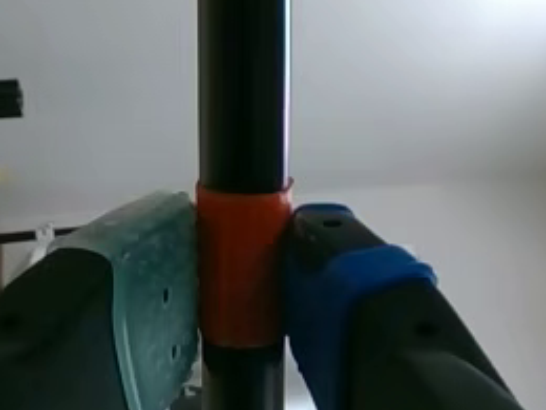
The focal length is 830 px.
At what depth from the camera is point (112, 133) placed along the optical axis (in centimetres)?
224.0

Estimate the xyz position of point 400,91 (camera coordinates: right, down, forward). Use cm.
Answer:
(34.6, -30.8, 221.8)

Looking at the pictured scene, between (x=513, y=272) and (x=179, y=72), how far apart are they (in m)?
1.285

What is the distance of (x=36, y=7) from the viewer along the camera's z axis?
1.777 m

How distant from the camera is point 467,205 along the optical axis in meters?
2.708

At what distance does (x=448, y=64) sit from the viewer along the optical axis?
2129 mm

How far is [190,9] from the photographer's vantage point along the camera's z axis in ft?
6.017

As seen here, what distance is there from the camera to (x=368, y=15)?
1918mm

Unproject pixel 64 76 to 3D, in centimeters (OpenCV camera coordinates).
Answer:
(-49.7, -30.7, 199.7)

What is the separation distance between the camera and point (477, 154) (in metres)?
2.578

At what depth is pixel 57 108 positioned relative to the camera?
211.1cm

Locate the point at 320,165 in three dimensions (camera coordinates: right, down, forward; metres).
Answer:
(0.147, -0.122, 2.520)

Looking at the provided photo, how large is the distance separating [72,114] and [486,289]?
137.4 centimetres

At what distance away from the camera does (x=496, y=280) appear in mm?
2611
